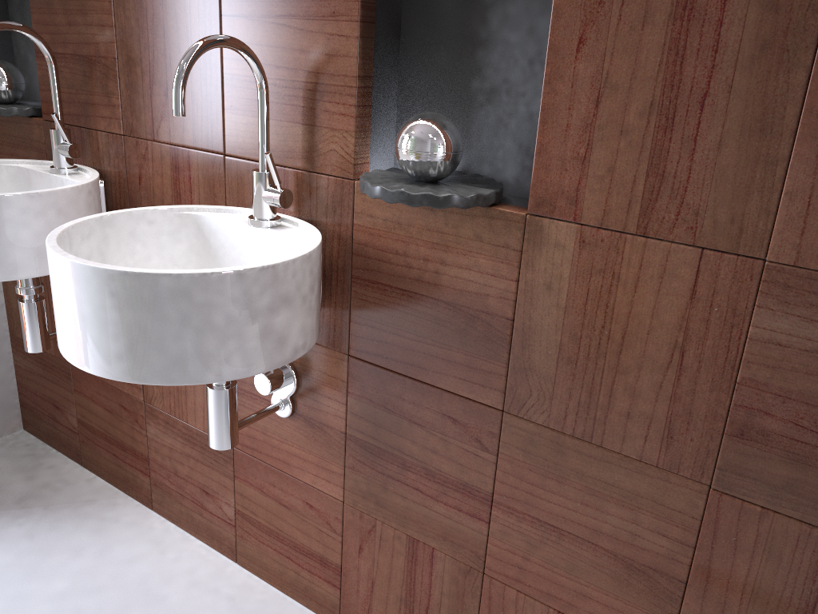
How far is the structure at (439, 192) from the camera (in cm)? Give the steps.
Opposite edges: (359, 185), (503, 193)
True size: about 22.2 cm
Apparent size = sqrt((503 - 359)^2 + (193 - 185)^2) = 144 px
Focal length: about 710 px
Depth = focal length * true size / apparent size = 710 * 22.2 / 144 = 109.5 cm
